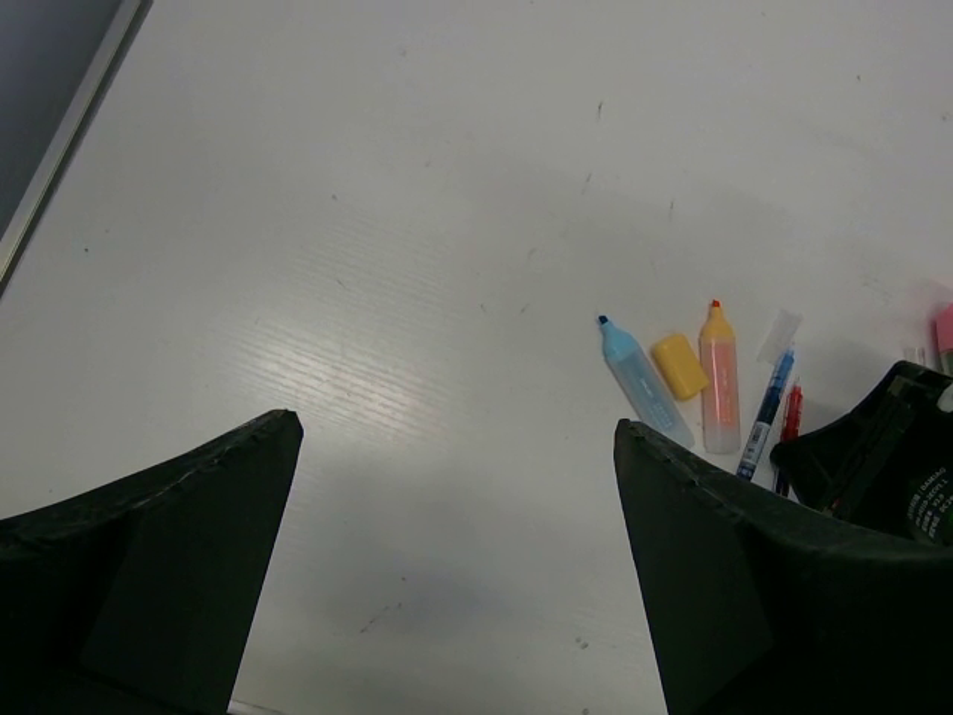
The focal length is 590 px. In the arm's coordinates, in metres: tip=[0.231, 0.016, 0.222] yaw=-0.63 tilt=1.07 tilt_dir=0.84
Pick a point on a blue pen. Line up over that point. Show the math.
Blue pen: pixel (782, 371)
Spot straight below the gripper: (400, 450)
Error right in the picture ≈ 0.264 m
Error up in the picture ≈ 0.059 m
Picture right, in the arm's axes = (cos(yaw), sin(yaw)) = (cos(-0.63), sin(-0.63)) = (0.808, -0.589)
Picture up, in the arm's axes = (-sin(yaw), cos(yaw)) = (0.589, 0.808)
Move = error right × picture right + error up × picture up = 0.264 × (0.808, -0.589) + 0.059 × (0.589, 0.808) = (0.248, -0.108) m
New position = tip + move = (0.231, 0.016) + (0.248, -0.108) = (0.479, -0.092) m
Distance to move = √(0.248² + (-0.108)²) = 0.270 m
Lined up to begin with (within 0.02 m)? 0.270 ≥ 0.02, so no
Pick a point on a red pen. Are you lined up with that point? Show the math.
Red pen: pixel (792, 413)
Spot straight below the gripper: (400, 450)
Error right in the picture ≈ 0.270 m
Error up in the picture ≈ 0.030 m
Picture right, in the arm's axes = (cos(yaw), sin(yaw)) = (cos(-0.63), sin(-0.63)) = (0.808, -0.589)
Picture up, in the arm's axes = (-sin(yaw), cos(yaw)) = (0.589, 0.808)
Move = error right × picture right + error up × picture up = 0.270 × (0.808, -0.589) + 0.030 × (0.589, 0.808) = (0.236, -0.135) m
New position = tip + move = (0.231, 0.016) + (0.236, -0.135) = (0.467, -0.119) m
Distance to move = √(0.236² + (-0.135)²) = 0.272 m
Lined up (within 0.02 m)? 0.272 ≥ 0.02, so no
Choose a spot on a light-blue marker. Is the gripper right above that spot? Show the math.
Light-blue marker: pixel (630, 365)
Spot straight below the gripper: (400, 450)
Error right in the picture ≈ 0.145 m
Error up in the picture ≈ 0.056 m
Picture right, in the arm's axes = (cos(yaw), sin(yaw)) = (cos(-0.63), sin(-0.63)) = (0.808, -0.589)
Picture up, in the arm's axes = (-sin(yaw), cos(yaw)) = (0.589, 0.808)
Move = error right × picture right + error up × picture up = 0.145 × (0.808, -0.589) + 0.056 × (0.589, 0.808) = (0.150, -0.040) m
New position = tip + move = (0.231, 0.016) + (0.150, -0.040) = (0.381, -0.024) m
Distance to move = √(0.150² + (-0.040)²) = 0.155 m
Lined up (within 0.02 m)? 0.155 ≥ 0.02, so no
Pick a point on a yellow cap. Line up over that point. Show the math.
Yellow cap: pixel (673, 353)
Spot straight below the gripper: (400, 450)
Error right in the picture ≈ 0.173 m
Error up in the picture ≈ 0.064 m
Picture right, in the arm's axes = (cos(yaw), sin(yaw)) = (cos(-0.63), sin(-0.63)) = (0.808, -0.589)
Picture up, in the arm's axes = (-sin(yaw), cos(yaw)) = (0.589, 0.808)
Move = error right × picture right + error up × picture up = 0.173 × (0.808, -0.589) + 0.064 × (0.589, 0.808) = (0.177, -0.050) m
New position = tip + move = (0.231, 0.016) + (0.177, -0.050) = (0.408, -0.034) m
Distance to move = √(0.177² + (-0.050)²) = 0.184 m
Lined up to begin with (within 0.02 m)? 0.184 ≥ 0.02, so no
